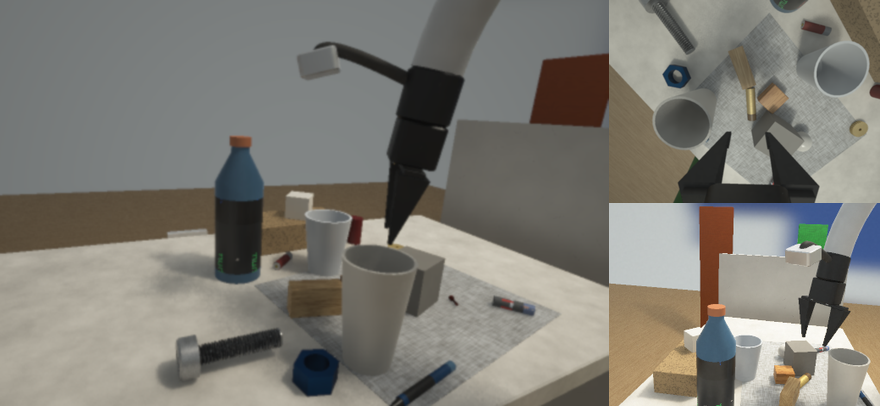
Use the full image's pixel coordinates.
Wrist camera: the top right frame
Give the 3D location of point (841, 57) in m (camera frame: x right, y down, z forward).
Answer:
(0.151, -0.068, 0.225)

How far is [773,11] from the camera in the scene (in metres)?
0.25

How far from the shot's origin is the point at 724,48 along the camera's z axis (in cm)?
26.6

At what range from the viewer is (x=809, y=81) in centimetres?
22.2

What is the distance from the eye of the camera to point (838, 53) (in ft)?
0.73

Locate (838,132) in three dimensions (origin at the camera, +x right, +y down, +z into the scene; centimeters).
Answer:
(20.8, 6.8, 32.0)

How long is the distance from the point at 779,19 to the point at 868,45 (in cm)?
15.7

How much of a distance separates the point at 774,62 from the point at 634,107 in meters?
1.29

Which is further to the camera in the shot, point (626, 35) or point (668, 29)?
point (626, 35)

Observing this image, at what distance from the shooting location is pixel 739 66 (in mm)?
237

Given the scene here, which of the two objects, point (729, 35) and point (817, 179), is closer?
point (729, 35)

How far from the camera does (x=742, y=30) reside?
10.19 inches

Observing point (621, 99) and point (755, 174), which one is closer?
point (755, 174)

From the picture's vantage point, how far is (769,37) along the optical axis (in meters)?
0.26

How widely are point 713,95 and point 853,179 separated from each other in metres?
0.40

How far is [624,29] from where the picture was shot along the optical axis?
0.25 m

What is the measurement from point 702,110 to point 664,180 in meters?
1.44
